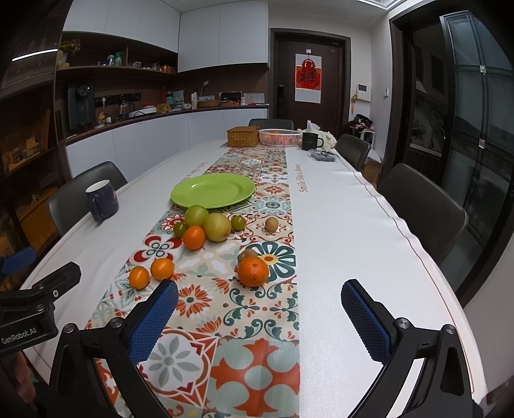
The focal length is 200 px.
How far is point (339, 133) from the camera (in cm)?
220.3
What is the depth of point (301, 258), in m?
0.312
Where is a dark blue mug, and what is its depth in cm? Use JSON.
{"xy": [102, 200], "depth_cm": 38.2}
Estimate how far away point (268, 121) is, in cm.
144.4
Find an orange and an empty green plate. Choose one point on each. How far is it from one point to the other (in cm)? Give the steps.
Orange: at (253, 272), depth ≈ 24.7 cm
Empty green plate: at (214, 190), depth ≈ 52.1 cm
Offset across the image ≈ 18.7 cm
Depth offset = 52.1 - 24.7 = 27.4 cm
Straight-line distance = √(offset across the image² + depth offset²) = √(18.7² + 27.4²) = 33.2 cm
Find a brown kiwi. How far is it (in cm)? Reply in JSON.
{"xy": [247, 254], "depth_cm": 28.5}
